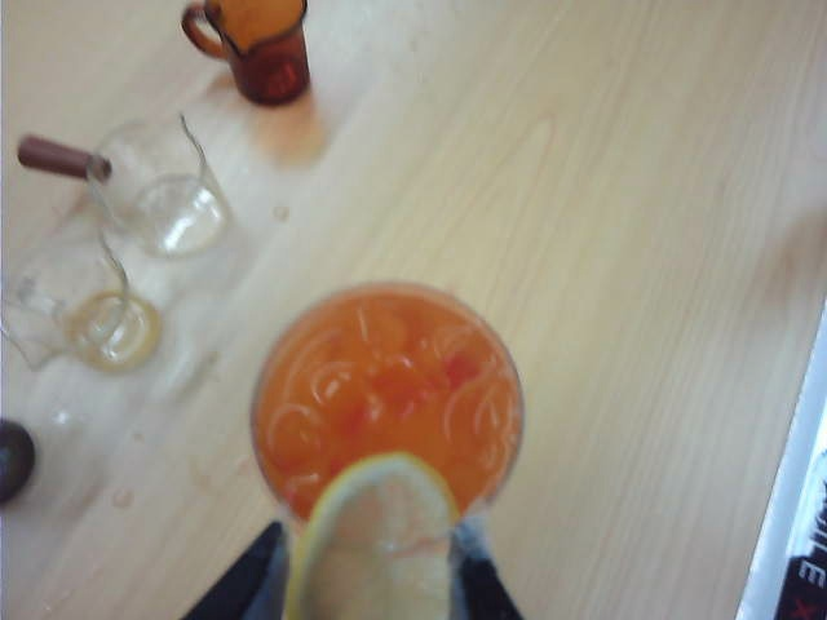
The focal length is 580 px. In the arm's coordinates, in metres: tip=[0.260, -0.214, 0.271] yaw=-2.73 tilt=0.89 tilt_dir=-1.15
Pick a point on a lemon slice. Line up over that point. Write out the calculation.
Lemon slice: at (371, 554)
Going straight down, the gripper lands at: (378, 546)
Offset right in the image: about -0.001 m
Offset up in the image: about -0.002 m
Image right, in the arm's axes = (cos(yaw), sin(yaw)) = (cos(-2.73), sin(-2.73)) = (-0.916, -0.400)
Image up, in the arm's axes = (-sin(yaw), cos(yaw)) = (0.400, -0.916)
Move = offset right * image right + offset up * image up = -0.001 * (-0.916, -0.400) + (-0.002) * (0.400, -0.916) = (0.000, 0.002) m
New position = tip + move = (0.260, -0.214) + (0.000, 0.002) = (0.260, -0.212) m
Distance to move = sqrt(0.000^2 + 0.002^2) = 0.002 m
Lined up already (within 0.02 m)? 0.002 < 0.02, so yes
